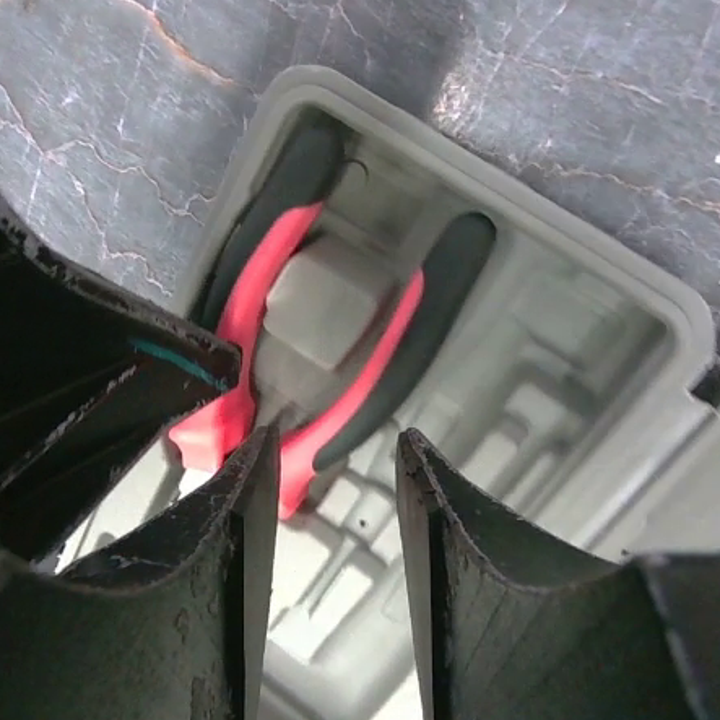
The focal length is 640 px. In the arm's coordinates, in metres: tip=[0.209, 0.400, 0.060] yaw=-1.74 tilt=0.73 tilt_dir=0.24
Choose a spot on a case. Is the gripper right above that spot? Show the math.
Case: pixel (592, 381)
Going straight down, the gripper lands at: (365, 413)
Error right in the image: about 0.058 m
Error up in the image: about 0.008 m
Image right, in the arm's axes = (cos(yaw), sin(yaw)) = (cos(-1.74), sin(-1.74)) = (-0.168, -0.986)
Image up, in the arm's axes = (-sin(yaw), cos(yaw)) = (0.986, -0.168)
Move = error right * image right + error up * image up = 0.058 * (-0.168, -0.986) + 0.008 * (0.986, -0.168) = (-0.002, -0.059) m
Goal = tip + move = (0.209, 0.400) + (-0.002, -0.059) = (0.207, 0.341) m
Length of the move = sqrt((-0.002)^2 + (-0.059)^2) = 0.059 m
Lined up (within 0.02 m)? 0.059 >= 0.02, so no
